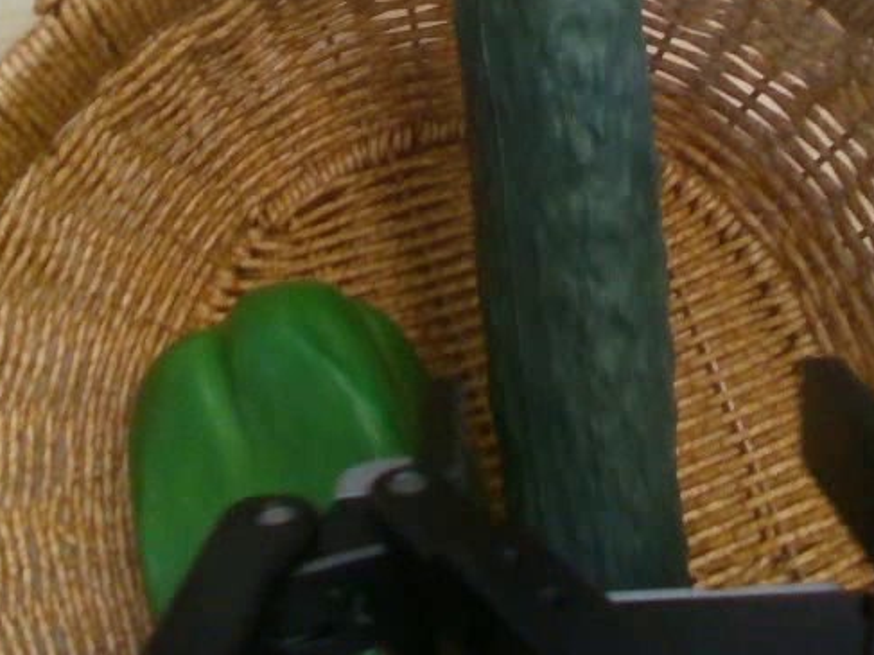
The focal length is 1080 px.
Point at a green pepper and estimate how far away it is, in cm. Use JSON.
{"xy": [270, 402], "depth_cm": 22.6}
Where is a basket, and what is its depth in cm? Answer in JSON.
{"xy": [128, 169], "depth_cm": 27.3}
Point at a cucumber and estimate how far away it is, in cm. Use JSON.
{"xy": [559, 169], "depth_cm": 17.0}
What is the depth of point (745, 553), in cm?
26.9
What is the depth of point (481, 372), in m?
0.282
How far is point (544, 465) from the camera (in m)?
0.174
